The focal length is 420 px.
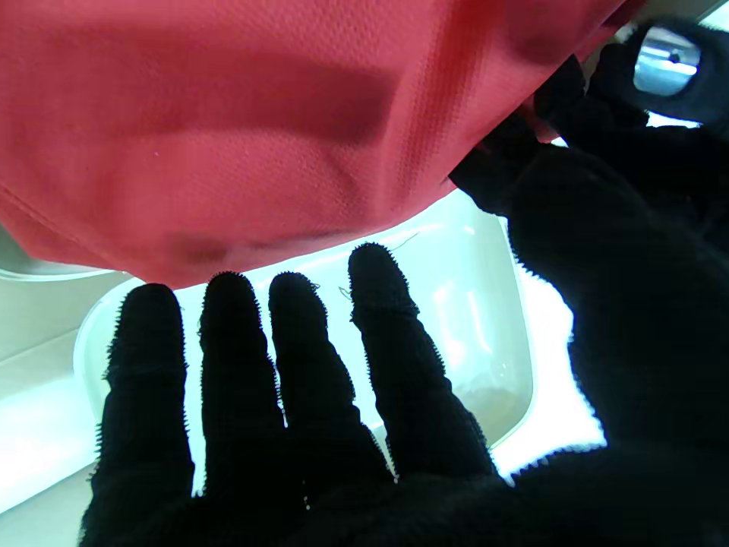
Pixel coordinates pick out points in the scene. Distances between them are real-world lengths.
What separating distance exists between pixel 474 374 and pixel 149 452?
12.27 inches

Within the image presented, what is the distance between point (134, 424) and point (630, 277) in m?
0.10

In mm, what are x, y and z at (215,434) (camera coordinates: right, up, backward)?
(-34, -36, -91)

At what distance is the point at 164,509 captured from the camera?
7.6cm

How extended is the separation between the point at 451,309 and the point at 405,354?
275 mm

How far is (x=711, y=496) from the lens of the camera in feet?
0.15

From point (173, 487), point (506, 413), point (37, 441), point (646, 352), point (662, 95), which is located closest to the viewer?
point (646, 352)

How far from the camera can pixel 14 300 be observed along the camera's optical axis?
24.7 cm

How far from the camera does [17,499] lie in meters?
0.22

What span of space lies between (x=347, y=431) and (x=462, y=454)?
0.03 metres

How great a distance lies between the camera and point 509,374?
36.6cm

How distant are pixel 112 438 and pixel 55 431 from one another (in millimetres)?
201

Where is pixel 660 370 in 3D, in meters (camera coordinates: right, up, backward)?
(0.039, -0.013, -0.058)

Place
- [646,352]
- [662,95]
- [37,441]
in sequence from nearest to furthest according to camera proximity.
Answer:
[646,352] → [662,95] → [37,441]

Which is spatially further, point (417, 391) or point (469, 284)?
point (469, 284)

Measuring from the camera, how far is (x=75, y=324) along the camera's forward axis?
0.25 meters

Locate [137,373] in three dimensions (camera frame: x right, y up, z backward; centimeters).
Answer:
(-5.5, -2.4, -9.6)

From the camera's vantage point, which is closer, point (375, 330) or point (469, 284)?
point (375, 330)

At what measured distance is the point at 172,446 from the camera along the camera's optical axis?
0.294ft

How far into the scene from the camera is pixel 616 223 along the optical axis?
7.1 centimetres

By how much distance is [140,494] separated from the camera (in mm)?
80

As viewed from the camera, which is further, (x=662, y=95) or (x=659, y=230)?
(x=662, y=95)
